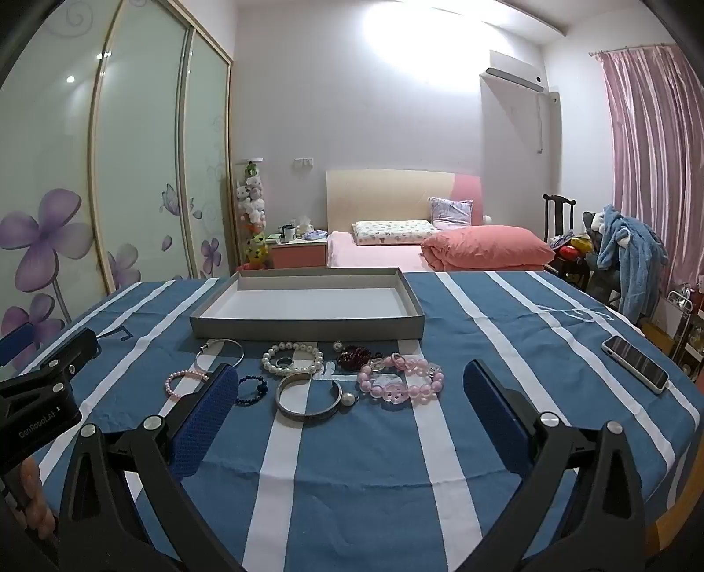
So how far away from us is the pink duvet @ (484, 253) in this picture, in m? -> The pink duvet @ (484, 253) sits about 1.259 m away.
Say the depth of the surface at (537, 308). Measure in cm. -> 41.2 cm from the camera.
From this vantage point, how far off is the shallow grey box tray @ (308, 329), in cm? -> Looks like 33.7 cm.
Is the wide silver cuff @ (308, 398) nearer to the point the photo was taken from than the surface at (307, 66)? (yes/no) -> yes
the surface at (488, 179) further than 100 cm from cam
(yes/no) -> yes
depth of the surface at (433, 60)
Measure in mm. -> Maybe 1876 mm.
